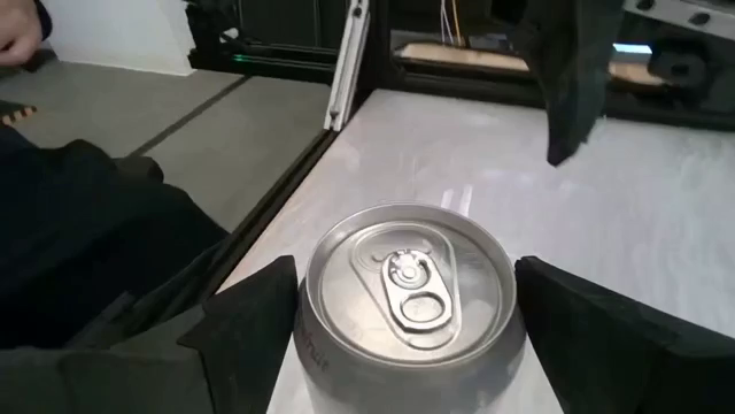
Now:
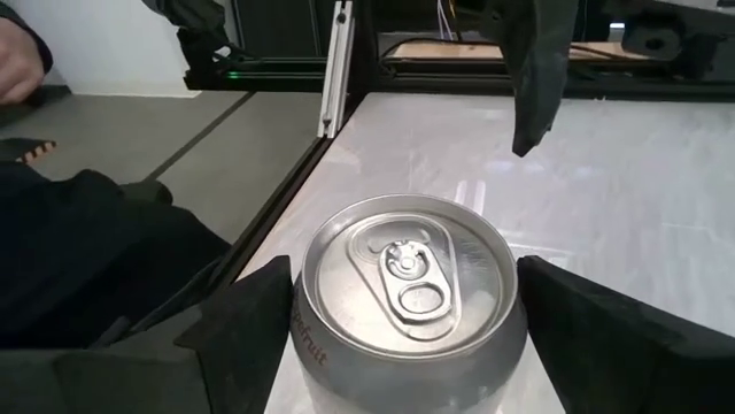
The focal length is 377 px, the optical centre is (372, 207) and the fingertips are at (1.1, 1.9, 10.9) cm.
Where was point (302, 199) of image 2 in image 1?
[305, 191]
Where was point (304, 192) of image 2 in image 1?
[307, 185]
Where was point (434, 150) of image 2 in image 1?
[438, 152]
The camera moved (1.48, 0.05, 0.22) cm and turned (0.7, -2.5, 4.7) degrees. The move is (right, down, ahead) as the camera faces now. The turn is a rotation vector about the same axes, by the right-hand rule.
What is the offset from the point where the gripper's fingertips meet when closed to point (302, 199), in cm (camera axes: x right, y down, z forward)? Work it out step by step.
Match in image 1: (305, 191)
Lens distortion: small
Corrected for the turn = (305, 191) rotated by (-0.7, 2.5, -4.7) degrees = (321, 201)
Disparity in x = 321 - 302 = 19 px
Pixels from centre = 321 - 372 = -51 px
Depth = (focal length × move right - pixels from centre × move ahead) / disparity = (377 × 1.48 - (-51) × 0.22) / 19 = (557.96 - (-11.22)) / 19 = 569.18 / 19 = 30.0 cm
Right of the camera = (x - centre x) × depth / focal length = (302 - 372) × 30.0 / 377 = -5.6 cm
Down from the camera = (y - centre y) × depth / focal length = (199 - 207) × 30.0 / 377 = -0.6 cm
Offset = (right, down, depth) - fingertips = (-5.6, -0.6, 30.0) - (1.1, 1.9, 10.9) = (-6.7, -2.5, 19.1) cm
Between the fingers? no
